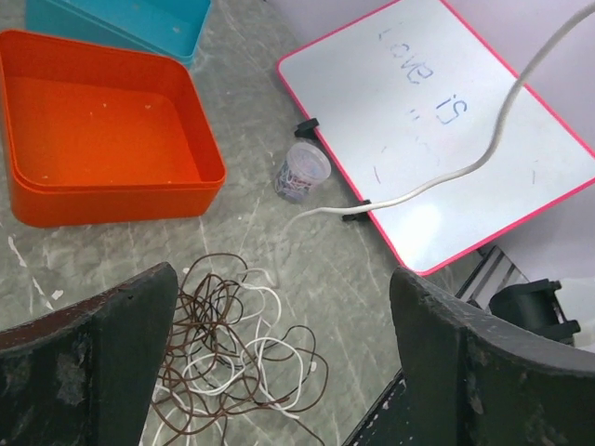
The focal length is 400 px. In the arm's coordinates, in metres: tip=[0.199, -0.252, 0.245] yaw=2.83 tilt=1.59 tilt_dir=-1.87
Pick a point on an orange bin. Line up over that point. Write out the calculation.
Orange bin: pixel (112, 152)
Where the gripper would land: (135, 418)
Gap right in the image ≈ -0.093 m
Gap up in the image ≈ 0.245 m
Image right, in the arm's axes = (cos(yaw), sin(yaw)) = (cos(2.83), sin(2.83)) = (-0.952, 0.307)
Image up, in the arm's axes = (-sin(yaw), cos(yaw)) = (-0.307, -0.952)
Move = gap right × image right + gap up × image up = -0.093 × (-0.952, 0.307) + 0.245 × (-0.307, -0.952) = (0.013, -0.262) m
Goal = tip + move = (0.199, -0.252) + (0.013, -0.262) = (0.212, -0.514) m
Length of the move = √(0.013² + (-0.262)²) = 0.262 m
Already lined up (within 0.02 m)? 0.262 ≥ 0.02, so no
